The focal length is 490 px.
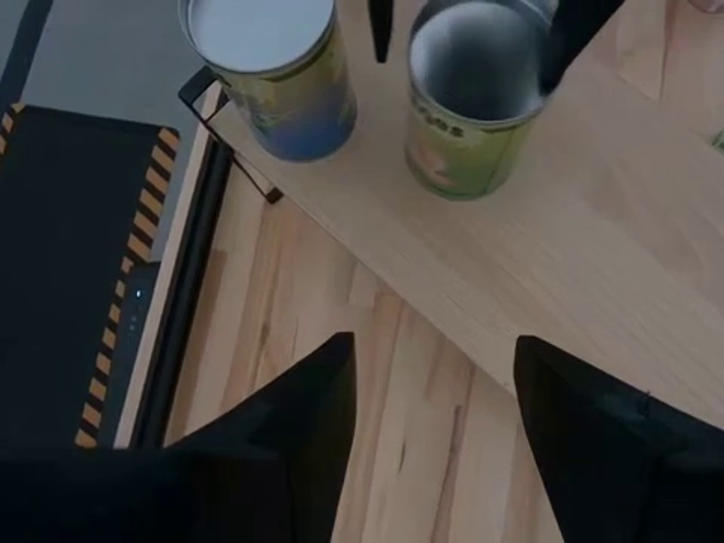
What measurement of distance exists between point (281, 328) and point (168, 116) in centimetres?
119.4

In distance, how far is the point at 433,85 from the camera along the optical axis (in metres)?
0.20

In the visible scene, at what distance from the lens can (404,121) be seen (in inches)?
11.98

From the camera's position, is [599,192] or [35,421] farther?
[35,421]

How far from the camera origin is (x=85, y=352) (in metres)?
1.30

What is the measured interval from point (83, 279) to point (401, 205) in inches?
50.67

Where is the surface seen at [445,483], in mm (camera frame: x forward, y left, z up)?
(397, -70, -175)

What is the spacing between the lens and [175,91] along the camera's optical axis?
1.43 metres

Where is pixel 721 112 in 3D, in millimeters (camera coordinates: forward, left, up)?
(430, -338, 150)

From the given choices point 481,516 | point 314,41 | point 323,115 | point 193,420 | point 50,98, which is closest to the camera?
point 314,41

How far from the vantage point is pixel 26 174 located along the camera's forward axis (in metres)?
1.41

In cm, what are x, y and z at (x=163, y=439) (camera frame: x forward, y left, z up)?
(42.3, 16.6, -14.2)

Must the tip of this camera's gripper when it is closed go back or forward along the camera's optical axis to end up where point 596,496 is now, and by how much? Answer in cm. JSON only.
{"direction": "back", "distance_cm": 3.8}

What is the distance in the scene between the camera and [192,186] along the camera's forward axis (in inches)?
17.97

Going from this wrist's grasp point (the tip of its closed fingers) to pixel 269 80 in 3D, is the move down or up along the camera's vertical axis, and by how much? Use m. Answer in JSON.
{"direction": "up", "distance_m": 0.103}

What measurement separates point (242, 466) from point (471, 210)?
0.26 meters

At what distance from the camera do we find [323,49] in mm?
217

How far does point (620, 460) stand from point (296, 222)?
1.325ft

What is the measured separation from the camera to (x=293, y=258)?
443 millimetres

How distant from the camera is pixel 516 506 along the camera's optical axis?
1.277ft

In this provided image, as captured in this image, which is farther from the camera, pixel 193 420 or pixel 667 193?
pixel 193 420

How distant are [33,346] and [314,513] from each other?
1508 mm

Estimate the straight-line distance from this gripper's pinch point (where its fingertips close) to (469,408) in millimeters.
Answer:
321

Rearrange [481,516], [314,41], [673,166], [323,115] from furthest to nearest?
[481,516], [673,166], [323,115], [314,41]

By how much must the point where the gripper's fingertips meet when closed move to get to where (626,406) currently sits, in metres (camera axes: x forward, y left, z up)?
(-0.040, -0.020, 0.000)

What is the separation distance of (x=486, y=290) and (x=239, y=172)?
0.28m

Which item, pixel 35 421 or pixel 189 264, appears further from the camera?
pixel 35 421
